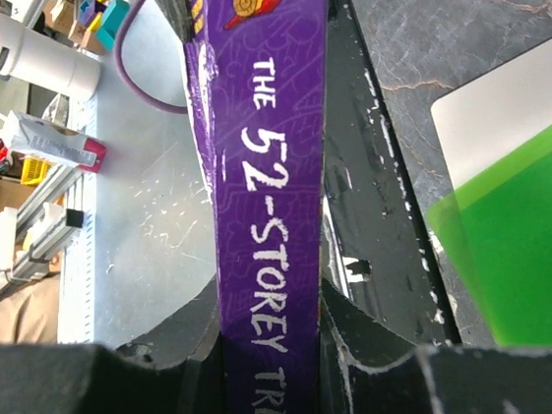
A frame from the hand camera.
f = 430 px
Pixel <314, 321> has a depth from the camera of 8.4 cm.
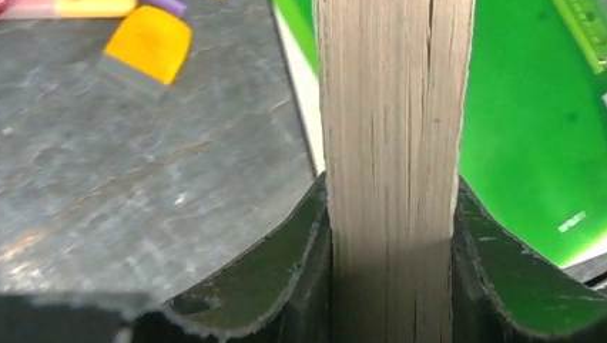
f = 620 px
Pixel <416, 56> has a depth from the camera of 9.7 cm.
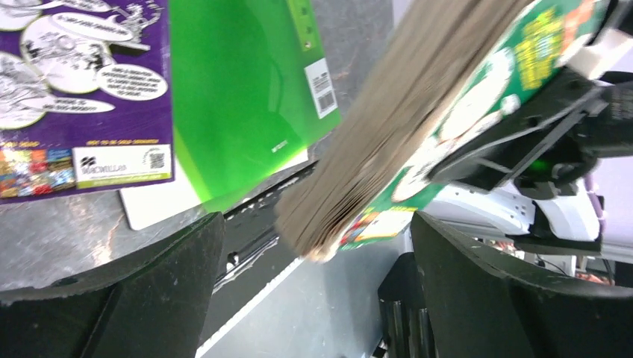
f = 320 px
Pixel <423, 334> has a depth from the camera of 69.9 cm.
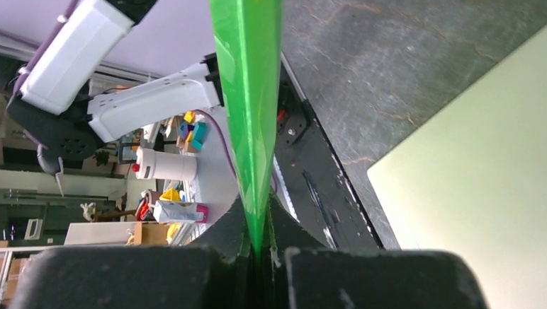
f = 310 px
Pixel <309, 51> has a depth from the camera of 52.7 cm.
